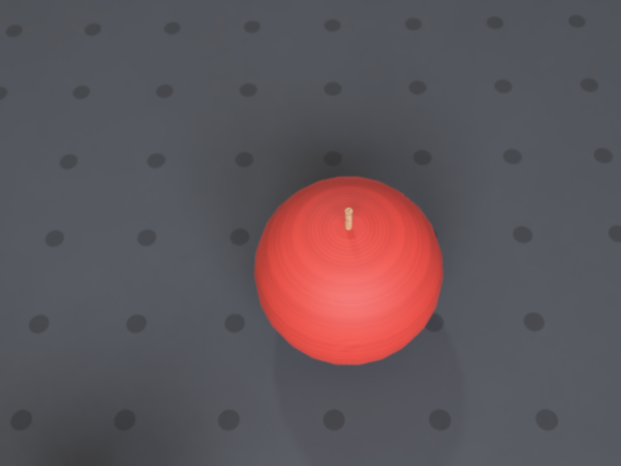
1. Quick one: depth of the spot at column 405, row 243?
[1] 104.3 cm
[2] 28.6 cm
[3] 54.6 cm
[2]
2. Taking depth into account, what's the distance between the spot at column 308, row 344 and the spot at column 465, row 293?
[1] 1.9 cm
[2] 3.9 cm
[3] 8.0 cm
[3]
3. From the camera, how far is the spot at column 178, row 449?
[1] 31.3 cm
[2] 16.0 cm
[3] 8.2 cm
[4] 4.2 cm
[1]
4. How far back from the spot at column 308, row 344 is the spot at column 465, row 293 along the optical axis?
[1] 10.0 cm
[2] 4.8 cm
[2]
